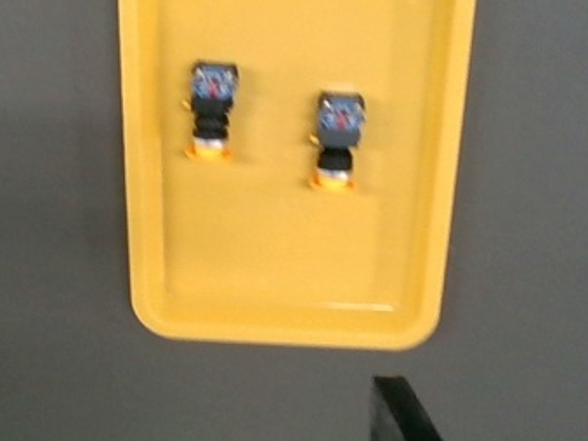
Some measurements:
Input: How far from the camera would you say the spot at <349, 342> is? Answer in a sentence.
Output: It's 24.3 in away.
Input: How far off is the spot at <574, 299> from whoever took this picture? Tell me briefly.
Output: Around 24.9 in.
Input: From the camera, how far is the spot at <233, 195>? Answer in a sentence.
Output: The spot at <233, 195> sits about 23.0 in away.
